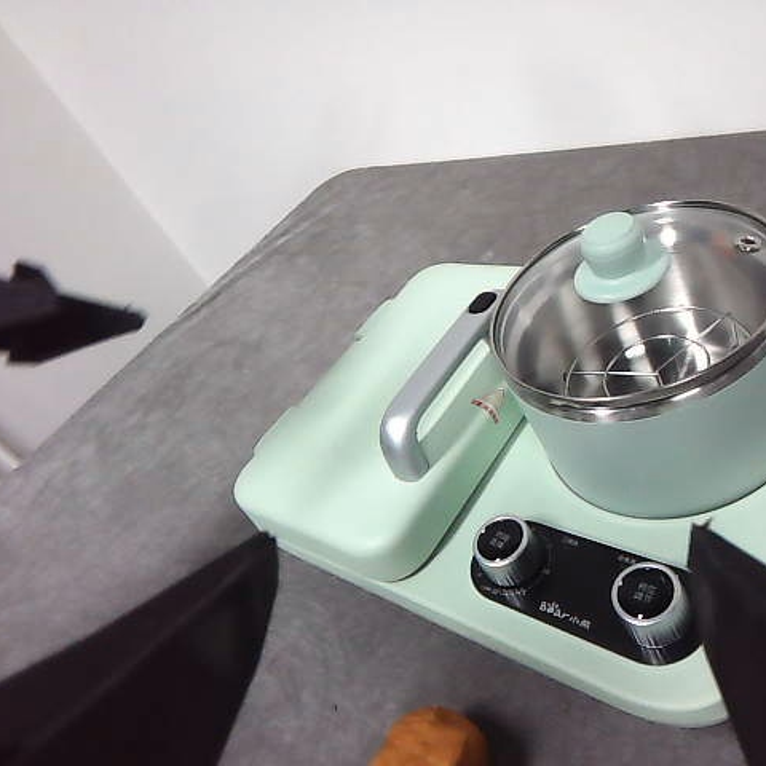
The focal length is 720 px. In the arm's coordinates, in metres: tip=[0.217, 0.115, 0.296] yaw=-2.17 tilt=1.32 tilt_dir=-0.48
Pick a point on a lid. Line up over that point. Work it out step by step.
Lid: pixel (710, 288)
Spot straight below the gripper: below the picture
Offset right in the picture ~ 0.072 m
Offset up in the picture ~ 0.254 m
Picture right, in the arm's axes = (cos(yaw), sin(yaw)) = (cos(-2.17), sin(-2.17)) = (-0.564, -0.826)
Picture up, in the arm's axes = (-sin(yaw), cos(yaw)) = (0.826, -0.564)
Move = offset right * picture right + offset up * picture up = 0.072 * (-0.564, -0.826) + 0.254 * (0.826, -0.564) = (0.169, -0.203) m
Target = tip + move = (0.217, 0.115) + (0.169, -0.203) = (0.386, -0.088) m
Distance to move = sqrt(0.169**2 + (-0.203)**2) = 0.264 m
Lined up already (within 0.02 m)? 0.264 >= 0.02, so no
